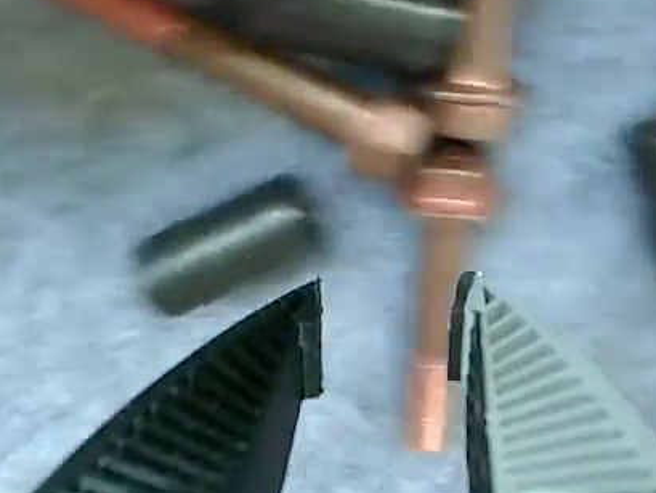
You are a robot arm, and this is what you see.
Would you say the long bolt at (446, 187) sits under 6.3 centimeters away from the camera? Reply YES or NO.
NO
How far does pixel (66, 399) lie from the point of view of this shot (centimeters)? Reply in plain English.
The distance from the camera to pixel (66, 399) is 16.5 centimeters.
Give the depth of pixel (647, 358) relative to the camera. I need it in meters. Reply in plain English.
From where the picture was taken, pixel (647, 358) is about 0.158 meters away.
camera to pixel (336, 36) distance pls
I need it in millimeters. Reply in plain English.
In this image, the depth of pixel (336, 36) is roughly 108 millimeters.
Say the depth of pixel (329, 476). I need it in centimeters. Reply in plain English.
The range from the camera to pixel (329, 476) is 17.6 centimeters.
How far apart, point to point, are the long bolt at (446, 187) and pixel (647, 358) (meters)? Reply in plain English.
Measured in 3D, the distance from the long bolt at (446, 187) to pixel (647, 358) is 0.070 meters.
